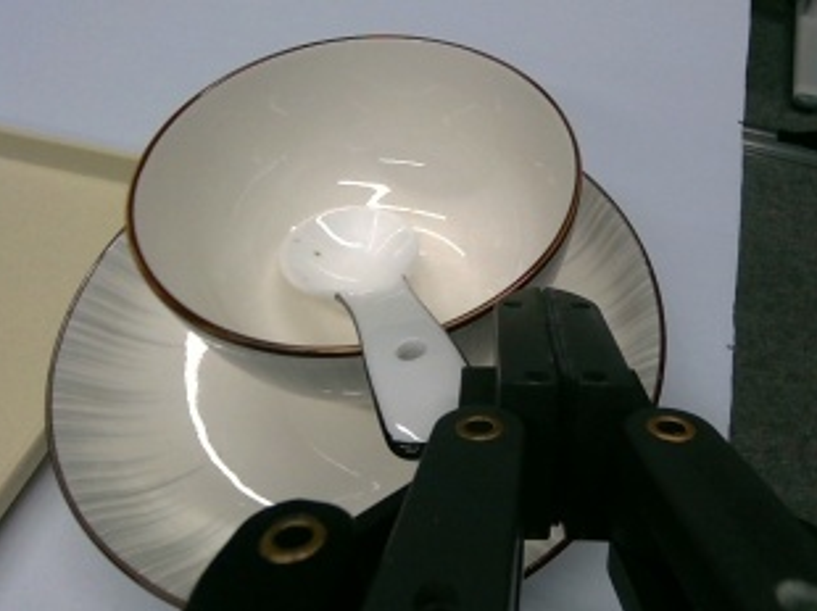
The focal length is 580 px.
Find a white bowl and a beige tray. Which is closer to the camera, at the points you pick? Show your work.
White bowl: at (396, 125), depth ≈ 18.9 cm
Beige tray: at (30, 190), depth ≈ 24.1 cm
Comparison: 18.9 < 24.1
Closer to the camera: white bowl
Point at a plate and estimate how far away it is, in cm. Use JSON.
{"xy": [188, 443], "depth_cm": 17.3}
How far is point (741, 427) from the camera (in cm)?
84.9
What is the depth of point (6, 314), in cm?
20.9
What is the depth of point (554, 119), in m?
0.160
